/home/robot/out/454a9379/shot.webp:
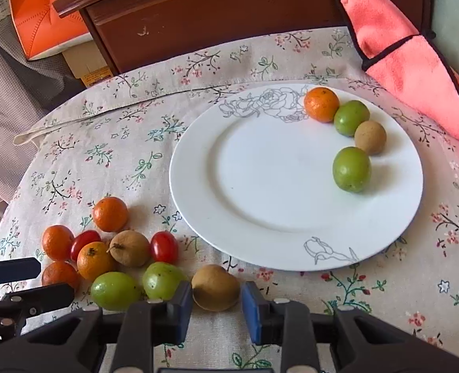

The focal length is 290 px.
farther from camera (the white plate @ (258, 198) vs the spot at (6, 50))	spot at (6, 50)
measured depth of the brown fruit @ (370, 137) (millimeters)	210
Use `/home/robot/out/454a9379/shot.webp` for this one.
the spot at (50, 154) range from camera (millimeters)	345
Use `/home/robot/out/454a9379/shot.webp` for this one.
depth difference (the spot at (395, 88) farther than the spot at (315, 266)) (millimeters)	116
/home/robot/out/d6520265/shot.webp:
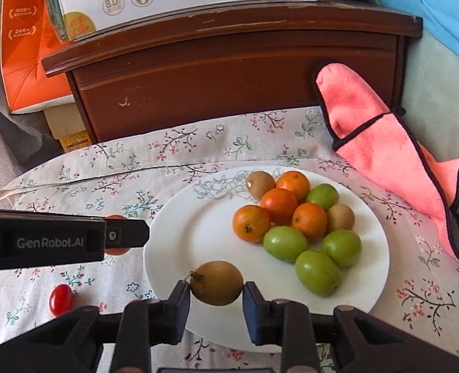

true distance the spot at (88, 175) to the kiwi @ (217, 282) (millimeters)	306
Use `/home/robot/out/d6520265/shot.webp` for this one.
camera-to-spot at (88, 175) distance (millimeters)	366
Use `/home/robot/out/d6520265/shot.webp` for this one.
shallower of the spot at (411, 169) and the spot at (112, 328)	spot at (112, 328)
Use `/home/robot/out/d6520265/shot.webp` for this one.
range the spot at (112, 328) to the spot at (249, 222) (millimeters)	164
